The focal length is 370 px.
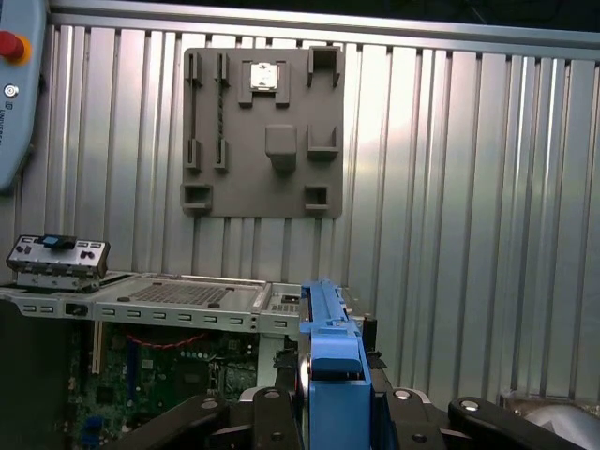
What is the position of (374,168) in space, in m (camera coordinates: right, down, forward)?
(0.098, -0.081, 0.489)

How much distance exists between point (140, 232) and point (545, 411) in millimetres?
578

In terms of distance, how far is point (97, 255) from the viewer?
0.357 metres

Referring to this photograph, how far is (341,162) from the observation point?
0.482 meters

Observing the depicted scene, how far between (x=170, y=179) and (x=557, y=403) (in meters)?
0.591

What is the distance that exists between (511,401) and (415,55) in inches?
18.76

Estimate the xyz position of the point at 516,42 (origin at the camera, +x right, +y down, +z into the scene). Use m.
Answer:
(0.290, -0.251, 0.492)

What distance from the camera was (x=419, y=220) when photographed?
19.28 inches

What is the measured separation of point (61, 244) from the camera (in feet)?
1.146

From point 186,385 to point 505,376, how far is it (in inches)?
16.64

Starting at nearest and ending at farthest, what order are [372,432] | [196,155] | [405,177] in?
1. [372,432]
2. [196,155]
3. [405,177]

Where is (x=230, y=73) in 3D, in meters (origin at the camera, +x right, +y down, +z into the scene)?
(-0.089, -0.199, 0.471)

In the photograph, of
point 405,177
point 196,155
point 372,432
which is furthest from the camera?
point 405,177

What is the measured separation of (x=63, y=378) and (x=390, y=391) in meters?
0.497

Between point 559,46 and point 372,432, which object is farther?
point 559,46

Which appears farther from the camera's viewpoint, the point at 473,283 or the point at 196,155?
the point at 473,283

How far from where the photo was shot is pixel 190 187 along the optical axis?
0.443 m

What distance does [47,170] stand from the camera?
0.486 m

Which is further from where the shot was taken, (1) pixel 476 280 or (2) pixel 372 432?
(1) pixel 476 280

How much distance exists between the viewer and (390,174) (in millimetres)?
489

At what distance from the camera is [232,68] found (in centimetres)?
47.1

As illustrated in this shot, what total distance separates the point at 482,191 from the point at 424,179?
0.262 feet

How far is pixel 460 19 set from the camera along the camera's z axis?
1308mm
